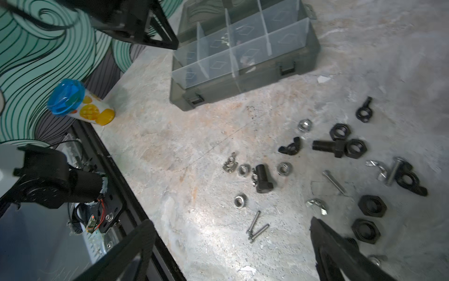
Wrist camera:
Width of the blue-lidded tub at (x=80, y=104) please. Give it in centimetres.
approximately 8.3 cm

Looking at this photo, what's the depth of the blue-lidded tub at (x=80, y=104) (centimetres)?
approximately 39.1 cm

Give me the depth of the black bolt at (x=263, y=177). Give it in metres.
approximately 0.254 m

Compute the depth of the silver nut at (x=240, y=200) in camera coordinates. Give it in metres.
approximately 0.268 m

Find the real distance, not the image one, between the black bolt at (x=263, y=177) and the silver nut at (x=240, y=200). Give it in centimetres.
approximately 5.5 cm

